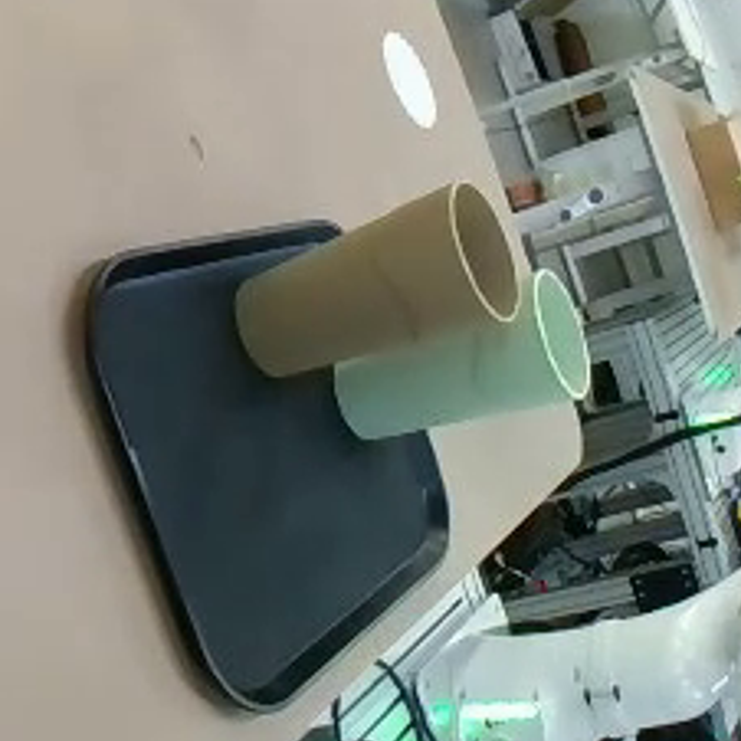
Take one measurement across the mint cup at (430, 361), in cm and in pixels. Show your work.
Real span ~ 16.9 cm
Edge pixels: (337, 381), (581, 331)
Span in pixels = sqrt((581 - 337)**2 + (381 - 331)**2) = 249 px
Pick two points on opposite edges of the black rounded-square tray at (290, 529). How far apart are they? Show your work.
Real span ~ 26.2 cm
Edge pixels: (197, 242), (343, 643)
Span in pixels = sqrt((343 - 197)**2 + (643 - 242)**2) = 427 px
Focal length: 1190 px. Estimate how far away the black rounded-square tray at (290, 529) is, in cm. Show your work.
Depth = focal length * real span / span in pixels = 1190 * 26.2 / 427 = 73.0 cm
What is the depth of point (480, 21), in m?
4.228
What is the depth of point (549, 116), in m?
4.148
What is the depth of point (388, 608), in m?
0.787
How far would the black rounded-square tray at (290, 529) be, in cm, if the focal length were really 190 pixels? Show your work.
Depth = focal length * real span / span in pixels = 190 * 26.2 / 427 = 11.7 cm
